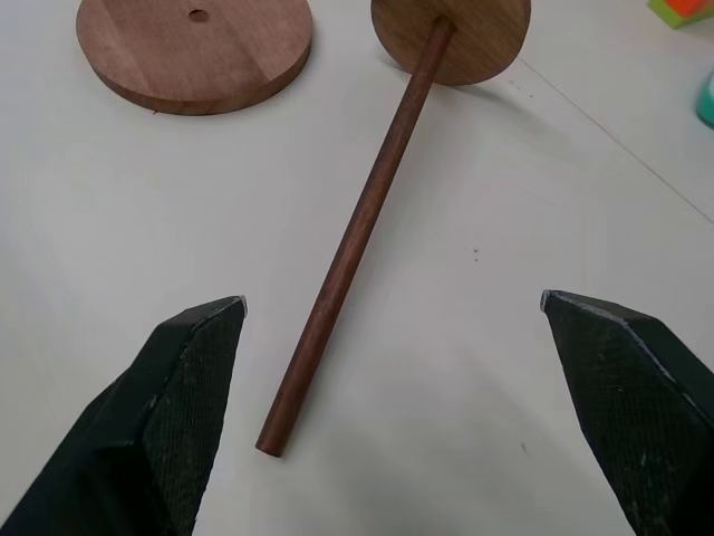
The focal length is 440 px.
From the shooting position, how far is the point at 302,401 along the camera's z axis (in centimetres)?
16.8

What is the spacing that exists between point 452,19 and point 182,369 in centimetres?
24.1

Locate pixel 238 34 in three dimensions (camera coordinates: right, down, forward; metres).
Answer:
(-0.070, -0.146, 0.271)

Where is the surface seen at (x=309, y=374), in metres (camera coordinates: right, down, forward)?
(-0.016, 0.041, 0.170)

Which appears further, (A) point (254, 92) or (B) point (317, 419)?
(A) point (254, 92)

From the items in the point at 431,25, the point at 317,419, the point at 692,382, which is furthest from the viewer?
the point at 431,25

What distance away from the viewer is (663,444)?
0.064 metres

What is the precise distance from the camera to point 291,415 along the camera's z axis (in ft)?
0.537

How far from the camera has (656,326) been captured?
72mm

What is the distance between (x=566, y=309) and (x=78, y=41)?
297 millimetres

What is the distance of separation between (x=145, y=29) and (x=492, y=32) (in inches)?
8.02

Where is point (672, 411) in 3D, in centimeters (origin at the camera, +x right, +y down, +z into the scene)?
(4.6, 2.0, 6.2)

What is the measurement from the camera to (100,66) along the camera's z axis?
24.8cm

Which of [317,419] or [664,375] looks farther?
[317,419]

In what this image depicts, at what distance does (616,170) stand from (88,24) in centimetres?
34.4

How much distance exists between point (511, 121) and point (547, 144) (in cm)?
2.8

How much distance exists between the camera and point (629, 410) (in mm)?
71

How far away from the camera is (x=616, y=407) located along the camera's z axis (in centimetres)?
7.5

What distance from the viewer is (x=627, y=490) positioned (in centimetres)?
7.1

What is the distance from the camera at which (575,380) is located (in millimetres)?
89

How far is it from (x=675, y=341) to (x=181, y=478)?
0.263ft

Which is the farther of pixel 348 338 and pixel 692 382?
pixel 348 338

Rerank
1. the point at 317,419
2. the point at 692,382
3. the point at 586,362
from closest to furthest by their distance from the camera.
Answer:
the point at 692,382, the point at 586,362, the point at 317,419
